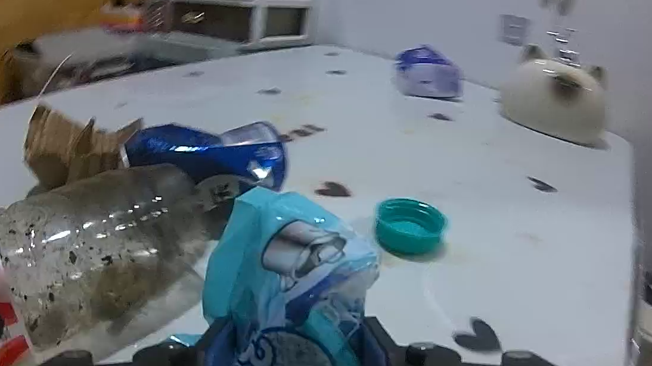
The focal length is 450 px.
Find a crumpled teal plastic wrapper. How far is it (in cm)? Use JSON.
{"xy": [291, 312], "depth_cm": 12.3}
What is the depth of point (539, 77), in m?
0.549
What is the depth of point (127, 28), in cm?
100.3
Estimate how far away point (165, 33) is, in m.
0.958
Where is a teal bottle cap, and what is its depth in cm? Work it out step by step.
Pixel: (410, 228)
Opposite edges: (373, 228), (446, 228)
Size in the image = 446 - 373 = 73 px
Actual size ≈ 5.0 cm
Distance = focal length × actual size / size in the image = 450 × 5.0 / 73 = 30.8 cm
